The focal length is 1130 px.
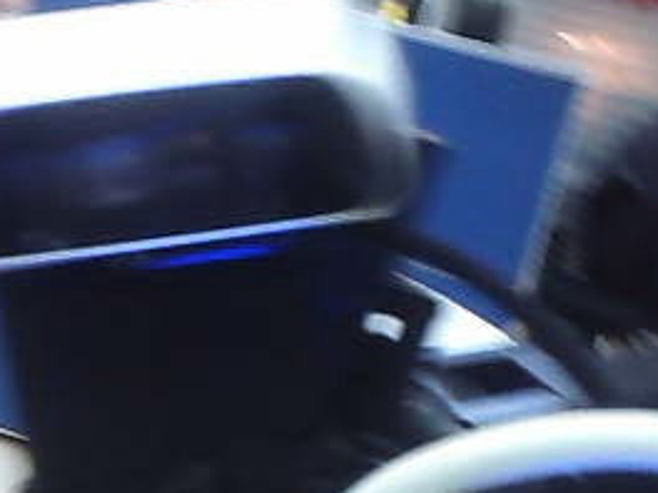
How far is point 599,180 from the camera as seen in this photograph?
11.301ft

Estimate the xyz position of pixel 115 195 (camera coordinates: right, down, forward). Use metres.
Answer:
(-0.029, -0.007, 0.153)

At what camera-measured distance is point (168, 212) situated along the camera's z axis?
15.6 centimetres

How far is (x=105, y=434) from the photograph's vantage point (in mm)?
180

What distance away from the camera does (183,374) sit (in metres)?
0.181

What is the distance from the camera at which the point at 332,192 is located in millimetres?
155

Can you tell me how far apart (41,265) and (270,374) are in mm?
41

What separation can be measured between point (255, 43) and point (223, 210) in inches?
0.90

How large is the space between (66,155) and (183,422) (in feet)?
0.178

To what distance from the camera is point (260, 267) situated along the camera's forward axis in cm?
18.3

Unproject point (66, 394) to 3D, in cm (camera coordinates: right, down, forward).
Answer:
(-4.1, 2.3, 17.6)

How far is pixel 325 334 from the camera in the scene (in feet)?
0.619

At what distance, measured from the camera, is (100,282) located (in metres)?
0.174

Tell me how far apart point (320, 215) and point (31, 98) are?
41 millimetres

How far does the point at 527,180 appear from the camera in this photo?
222.8 cm

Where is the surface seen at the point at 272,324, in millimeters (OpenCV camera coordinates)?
(-9, 13, 184)
